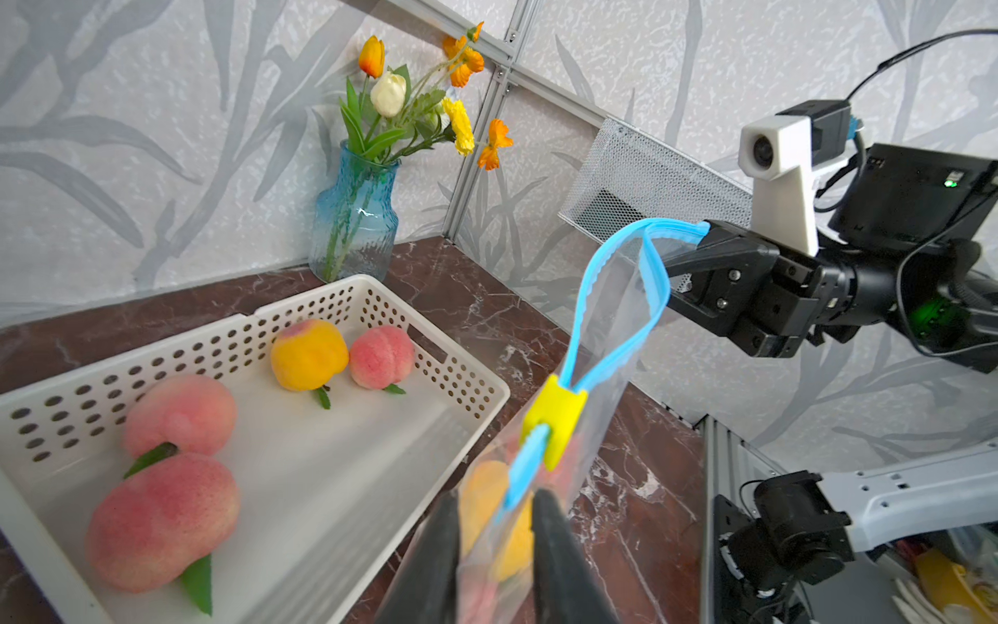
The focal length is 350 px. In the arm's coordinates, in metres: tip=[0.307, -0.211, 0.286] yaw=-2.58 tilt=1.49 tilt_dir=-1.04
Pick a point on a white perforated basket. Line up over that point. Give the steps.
White perforated basket: pixel (378, 287)
Spot straight below the gripper: (497, 507)
Offset right in the picture ≈ -0.102 m
Offset up in the picture ≈ 0.367 m
Picture right, in the arm's axes = (cos(yaw), sin(yaw)) = (cos(-2.58), sin(-2.58)) = (-0.846, -0.533)
Picture up, in the arm's axes = (-sin(yaw), cos(yaw)) = (0.533, -0.846)
Move = offset right · picture right + offset up · picture up = -0.102 · (-0.846, -0.533) + 0.367 · (0.533, -0.846) = (0.282, -0.256) m
Goal = tip + move = (0.307, -0.211) + (0.282, -0.256) = (0.589, -0.467) m
Length of the move = √(0.282² + (-0.256)²) = 0.381 m
Lined up before moving (within 0.02 m)? 0.381 ≥ 0.02, so no
